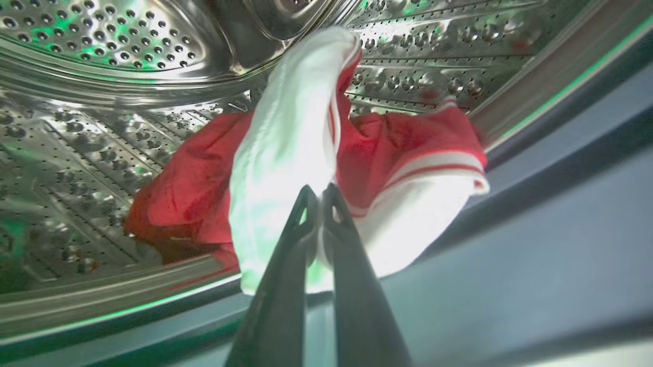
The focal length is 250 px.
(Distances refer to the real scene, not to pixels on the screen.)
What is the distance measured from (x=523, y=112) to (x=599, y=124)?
31 millimetres

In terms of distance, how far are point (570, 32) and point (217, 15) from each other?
0.342 metres

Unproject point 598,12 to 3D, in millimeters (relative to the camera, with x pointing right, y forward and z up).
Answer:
(127, 107, 76)

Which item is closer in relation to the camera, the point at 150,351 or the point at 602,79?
the point at 602,79

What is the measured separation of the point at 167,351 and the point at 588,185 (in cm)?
21.8

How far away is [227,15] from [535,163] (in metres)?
0.353

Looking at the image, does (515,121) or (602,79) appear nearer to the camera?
(602,79)

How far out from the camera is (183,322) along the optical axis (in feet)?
0.455

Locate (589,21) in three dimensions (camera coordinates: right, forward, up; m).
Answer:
(0.125, 0.109, 0.073)

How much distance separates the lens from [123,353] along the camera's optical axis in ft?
0.398

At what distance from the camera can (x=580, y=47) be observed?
11.1 cm

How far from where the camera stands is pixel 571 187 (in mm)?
107

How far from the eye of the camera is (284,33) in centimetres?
35.5

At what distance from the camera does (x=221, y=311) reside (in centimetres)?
14.5

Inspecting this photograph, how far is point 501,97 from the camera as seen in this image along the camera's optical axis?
14.2 cm

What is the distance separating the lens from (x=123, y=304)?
0.130 meters

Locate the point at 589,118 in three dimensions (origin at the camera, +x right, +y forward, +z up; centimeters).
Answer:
(11.5, 10.3, 2.6)

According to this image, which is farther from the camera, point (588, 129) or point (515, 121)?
point (515, 121)

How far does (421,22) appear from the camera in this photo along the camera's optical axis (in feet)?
0.952

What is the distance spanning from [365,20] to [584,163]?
1.072 ft

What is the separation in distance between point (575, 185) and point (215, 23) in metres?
0.380
